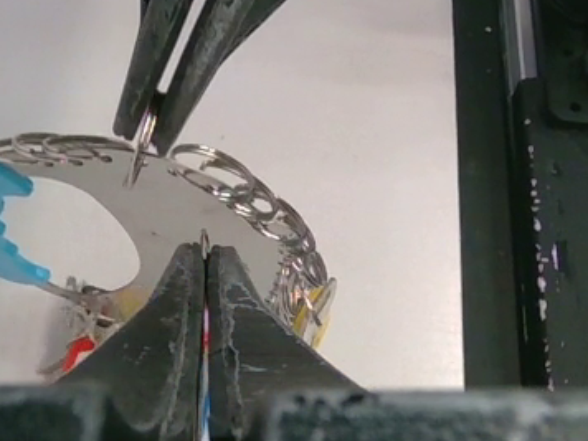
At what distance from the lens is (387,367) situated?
0.375 meters

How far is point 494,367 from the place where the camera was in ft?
1.262

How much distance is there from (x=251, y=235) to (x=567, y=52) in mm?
338

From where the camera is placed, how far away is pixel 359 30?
462 mm

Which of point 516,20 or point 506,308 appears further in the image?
point 516,20

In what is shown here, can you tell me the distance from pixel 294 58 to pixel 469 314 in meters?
0.187

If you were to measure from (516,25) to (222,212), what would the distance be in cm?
35.5

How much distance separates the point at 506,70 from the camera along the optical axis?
0.469 m

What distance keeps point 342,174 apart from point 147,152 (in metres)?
0.267

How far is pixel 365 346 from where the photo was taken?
378 millimetres

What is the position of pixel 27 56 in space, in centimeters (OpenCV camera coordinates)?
(-17.2, -10.5, 43.9)

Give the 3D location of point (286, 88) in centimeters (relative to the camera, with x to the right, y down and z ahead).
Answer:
(-0.6, -8.2, 44.1)

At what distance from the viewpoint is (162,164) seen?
165 millimetres

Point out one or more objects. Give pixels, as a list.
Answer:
- keyring [248,197]

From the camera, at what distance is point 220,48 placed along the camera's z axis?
0.140 m

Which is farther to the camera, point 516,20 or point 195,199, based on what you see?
point 516,20

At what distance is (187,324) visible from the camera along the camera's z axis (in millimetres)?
101

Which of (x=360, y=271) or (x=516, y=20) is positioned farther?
(x=516, y=20)
